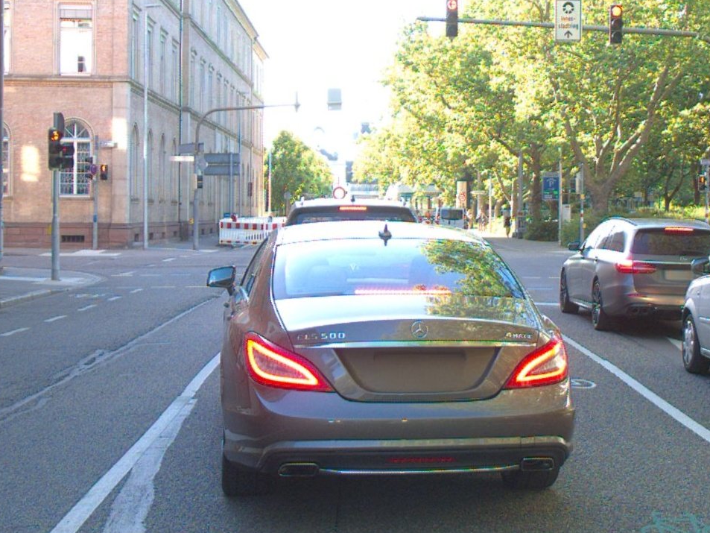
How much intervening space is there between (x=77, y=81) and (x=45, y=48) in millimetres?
1707

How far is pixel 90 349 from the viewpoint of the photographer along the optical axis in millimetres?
13844

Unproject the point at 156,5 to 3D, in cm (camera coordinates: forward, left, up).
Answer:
(4982, 826, 1033)

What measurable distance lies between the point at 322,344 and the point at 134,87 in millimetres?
40888

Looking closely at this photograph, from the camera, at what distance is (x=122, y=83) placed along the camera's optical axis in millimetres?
44116

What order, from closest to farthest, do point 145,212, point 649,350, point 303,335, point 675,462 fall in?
point 303,335 → point 675,462 → point 649,350 → point 145,212

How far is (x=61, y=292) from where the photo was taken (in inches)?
930

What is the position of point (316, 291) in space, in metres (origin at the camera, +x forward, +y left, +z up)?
(6.10, 0.19, -0.12)

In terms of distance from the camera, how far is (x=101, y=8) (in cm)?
4414

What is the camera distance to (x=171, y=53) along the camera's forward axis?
53.6 meters

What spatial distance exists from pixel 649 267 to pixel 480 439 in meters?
10.1

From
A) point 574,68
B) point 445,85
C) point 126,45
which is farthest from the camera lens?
point 445,85

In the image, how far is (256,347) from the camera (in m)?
5.91

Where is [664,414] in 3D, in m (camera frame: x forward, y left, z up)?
(9.23, -2.38, -1.09)

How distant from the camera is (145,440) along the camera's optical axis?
326 inches

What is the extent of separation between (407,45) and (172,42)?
19898 millimetres

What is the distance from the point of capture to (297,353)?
569 centimetres

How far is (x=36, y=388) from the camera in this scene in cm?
1083

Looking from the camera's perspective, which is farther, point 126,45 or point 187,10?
point 187,10

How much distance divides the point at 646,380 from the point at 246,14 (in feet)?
226

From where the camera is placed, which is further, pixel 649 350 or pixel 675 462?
pixel 649 350

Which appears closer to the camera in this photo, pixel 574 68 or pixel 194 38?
pixel 574 68

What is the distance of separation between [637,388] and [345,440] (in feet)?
18.7
